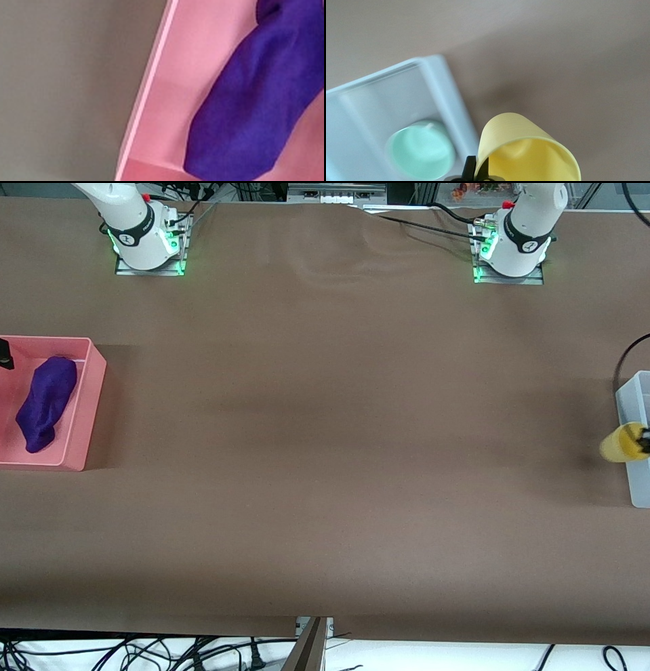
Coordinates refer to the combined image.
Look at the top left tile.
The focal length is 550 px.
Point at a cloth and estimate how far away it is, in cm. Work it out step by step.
Pixel: (266, 82)
Opposite edges: (228, 59), (308, 104)
Apparent size = sqrt((308 - 228)^2 + (104 - 59)^2) = 92 px
Real size: about 10.3 cm
Depth = focal length * real size / apparent size = 550 * 10.3 / 92 = 61.6 cm
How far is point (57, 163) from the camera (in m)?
0.624
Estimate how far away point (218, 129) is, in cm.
58.1
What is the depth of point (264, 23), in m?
0.551
